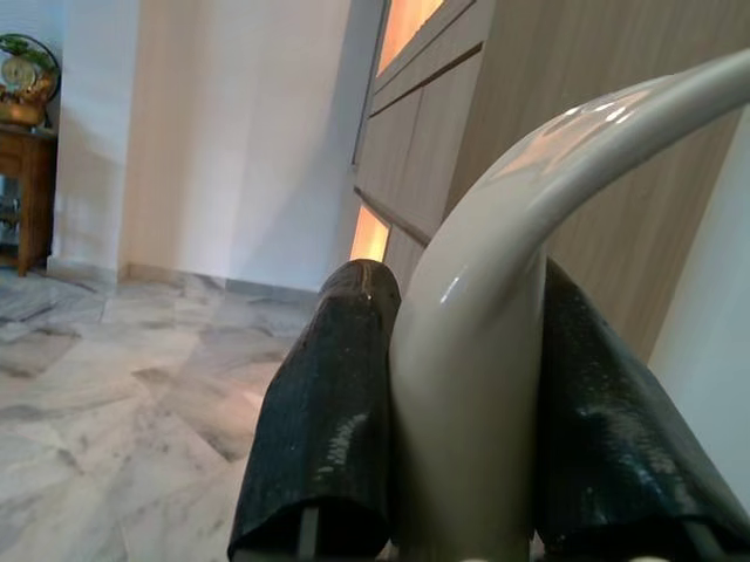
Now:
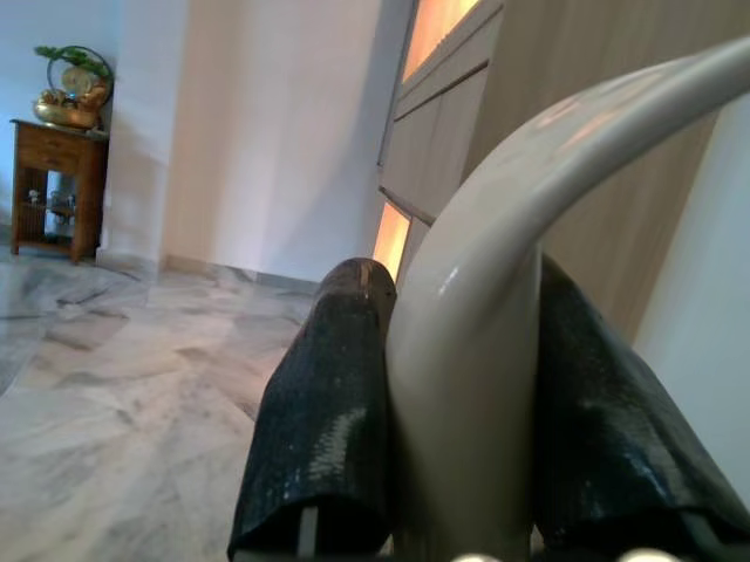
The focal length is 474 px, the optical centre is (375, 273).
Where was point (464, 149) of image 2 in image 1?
[453, 150]
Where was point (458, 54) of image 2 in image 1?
[441, 40]
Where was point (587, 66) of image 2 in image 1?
[595, 51]
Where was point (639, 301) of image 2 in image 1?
[653, 323]
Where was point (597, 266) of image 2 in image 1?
[607, 284]
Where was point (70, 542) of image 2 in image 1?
out of view
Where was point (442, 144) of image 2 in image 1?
[425, 143]
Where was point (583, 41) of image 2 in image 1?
[590, 22]
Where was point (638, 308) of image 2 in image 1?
[652, 330]
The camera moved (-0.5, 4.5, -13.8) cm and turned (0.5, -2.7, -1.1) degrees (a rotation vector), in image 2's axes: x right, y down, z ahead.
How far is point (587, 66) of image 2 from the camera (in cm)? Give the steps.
Match in image 1: (595, 51)
Lens distortion: small
Corrected for the turn = (595, 51) rotated by (-0.5, 2.7, 1.1) degrees = (626, 55)
Parallax in x = 626 - 587 = 39 px
Pixels from centre = 626 - 375 = 251 px
Depth = (focal length · move right - pixels from centre · move ahead) / parallax = (474 · (-0.5) - 251 · (-13.8)) / 39 = (-237 - (-3463.8)) / 39 = 3226.8 / 39 = 82.7 cm
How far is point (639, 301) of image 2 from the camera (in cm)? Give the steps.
Match in image 1: (653, 323)
Lens distortion: small
Corrected for the turn = (653, 323) rotated by (-0.5, 2.7, 1.1) degrees = (683, 334)
Parallax in x = 683 - 639 = 44 px
Pixels from centre = 683 - 375 = 308 px
Depth = (focal length · move right - pixels from centre · move ahead) / parallax = (474 · (-0.5) - 308 · (-13.8)) / 44 = (-237 - (-4250.4)) / 44 = 4013.4 / 44 = 91.2 cm
